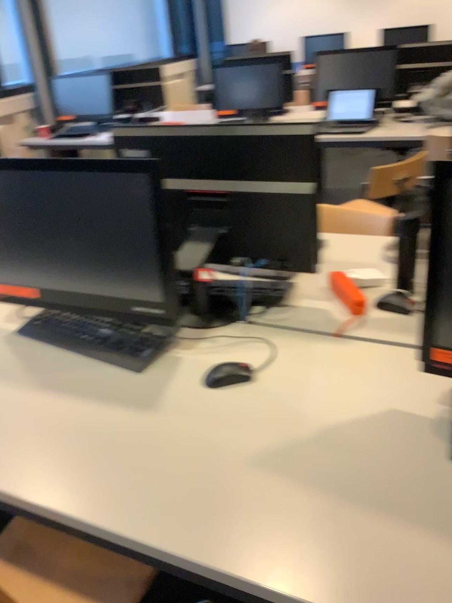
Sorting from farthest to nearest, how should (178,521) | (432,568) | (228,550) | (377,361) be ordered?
(377,361), (178,521), (228,550), (432,568)

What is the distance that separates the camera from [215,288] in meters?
1.47

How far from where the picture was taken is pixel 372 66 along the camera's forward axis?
12.6 feet

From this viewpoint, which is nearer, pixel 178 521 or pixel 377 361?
pixel 178 521

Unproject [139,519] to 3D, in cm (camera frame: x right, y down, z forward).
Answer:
(-14, 35, 91)

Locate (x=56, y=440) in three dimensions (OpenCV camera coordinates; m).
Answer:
(-0.34, 0.27, 1.10)

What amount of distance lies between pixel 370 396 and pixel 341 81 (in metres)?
3.34

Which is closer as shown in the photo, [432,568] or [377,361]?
[432,568]

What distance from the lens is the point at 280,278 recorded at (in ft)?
5.39

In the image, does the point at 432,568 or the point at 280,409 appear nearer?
the point at 432,568

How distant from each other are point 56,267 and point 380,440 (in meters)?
0.87

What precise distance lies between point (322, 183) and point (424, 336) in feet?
1.43

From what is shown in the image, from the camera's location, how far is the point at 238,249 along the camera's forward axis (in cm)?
151

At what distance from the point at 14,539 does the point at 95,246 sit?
0.70 meters

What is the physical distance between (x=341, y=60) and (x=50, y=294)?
127 inches

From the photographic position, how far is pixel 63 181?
1.33 m

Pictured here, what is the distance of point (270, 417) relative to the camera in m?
1.11

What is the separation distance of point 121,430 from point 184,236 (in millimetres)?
588

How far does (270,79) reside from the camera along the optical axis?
14.3ft

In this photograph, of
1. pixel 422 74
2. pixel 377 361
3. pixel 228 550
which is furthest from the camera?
pixel 422 74

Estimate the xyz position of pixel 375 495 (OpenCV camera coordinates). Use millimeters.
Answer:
(241, 313, 905)

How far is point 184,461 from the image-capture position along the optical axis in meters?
1.01

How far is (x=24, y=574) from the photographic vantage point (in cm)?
120
